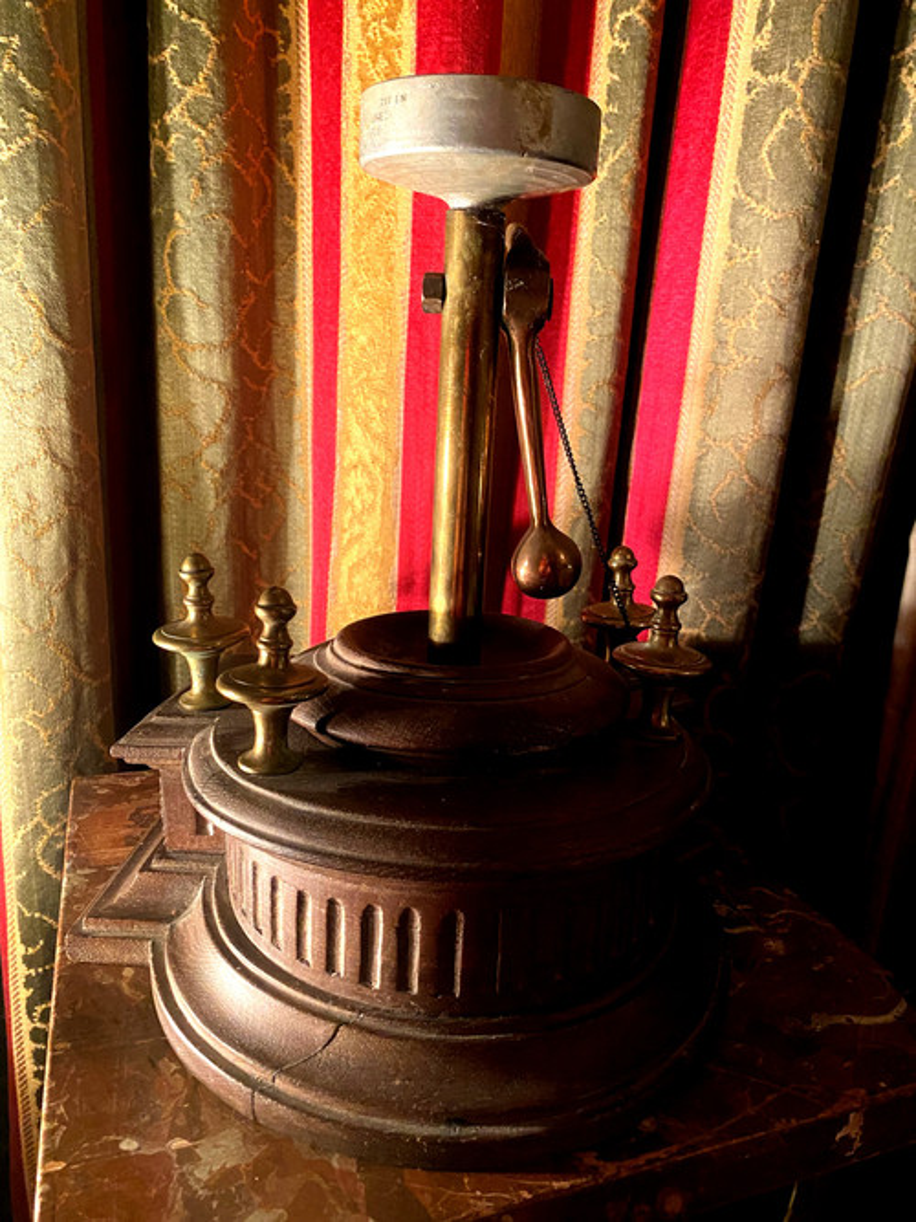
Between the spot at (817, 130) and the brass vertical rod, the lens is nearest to the brass vertical rod.
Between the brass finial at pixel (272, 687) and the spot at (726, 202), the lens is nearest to the brass finial at pixel (272, 687).
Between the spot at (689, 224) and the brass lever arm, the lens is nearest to the brass lever arm.
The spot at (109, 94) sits twenty-eight inches from the camera.
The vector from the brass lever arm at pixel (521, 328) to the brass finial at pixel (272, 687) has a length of seven inches.
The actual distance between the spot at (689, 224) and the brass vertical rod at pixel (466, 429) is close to ten inches.
